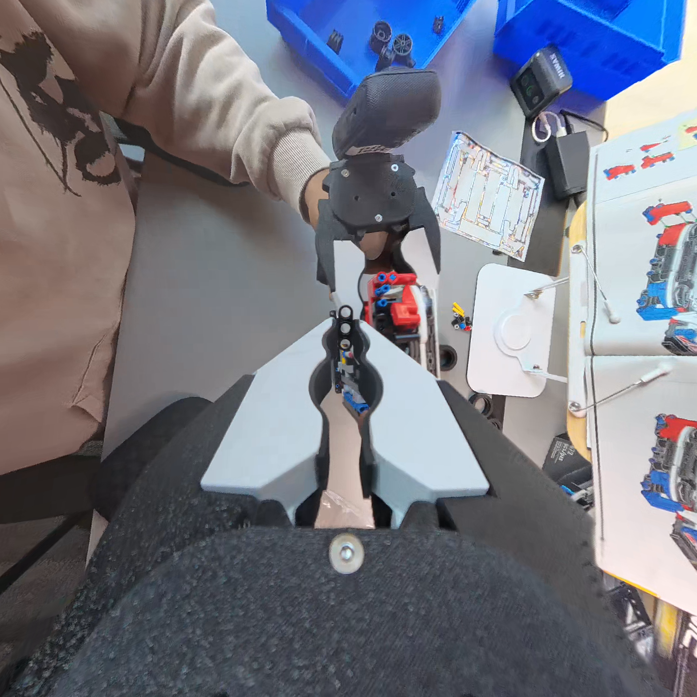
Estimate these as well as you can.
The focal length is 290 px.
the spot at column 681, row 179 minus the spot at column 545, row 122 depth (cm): -22.9
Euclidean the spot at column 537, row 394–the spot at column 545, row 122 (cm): 48.6
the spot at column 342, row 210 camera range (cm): 22.7
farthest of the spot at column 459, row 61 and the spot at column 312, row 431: spot at column 459, row 61
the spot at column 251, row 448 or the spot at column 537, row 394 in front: spot at column 251, row 448
